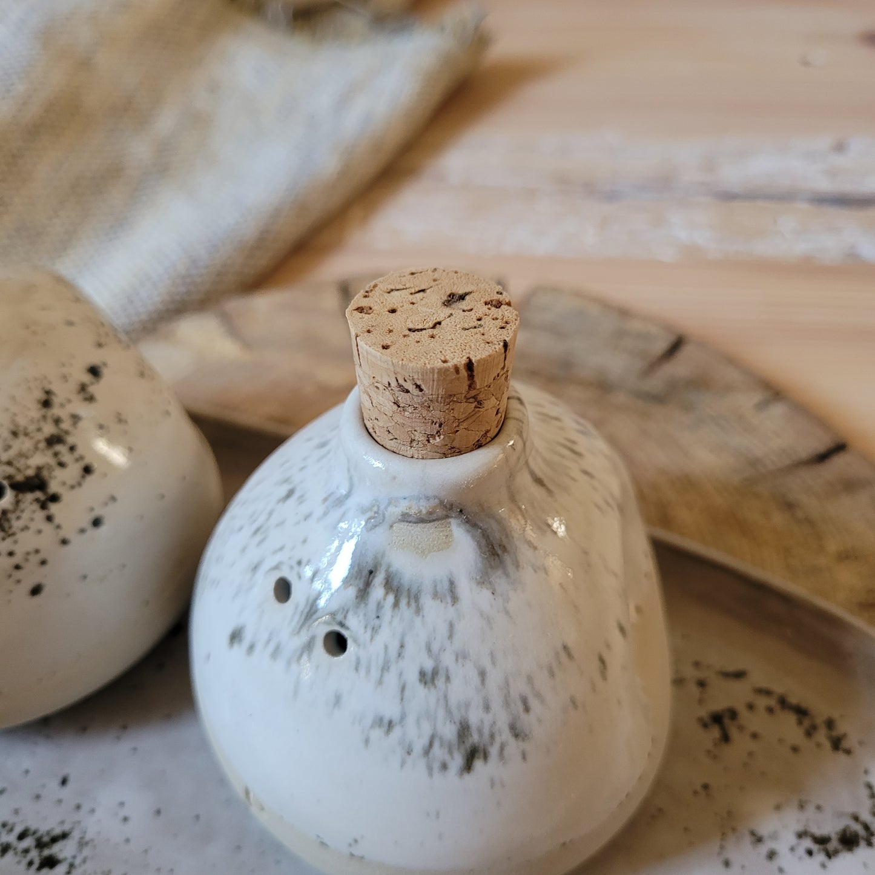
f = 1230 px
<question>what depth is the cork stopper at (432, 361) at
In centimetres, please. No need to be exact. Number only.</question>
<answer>15</answer>
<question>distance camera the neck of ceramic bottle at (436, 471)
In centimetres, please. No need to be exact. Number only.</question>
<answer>16</answer>
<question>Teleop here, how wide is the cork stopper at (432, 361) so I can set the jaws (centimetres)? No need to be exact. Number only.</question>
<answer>2</answer>
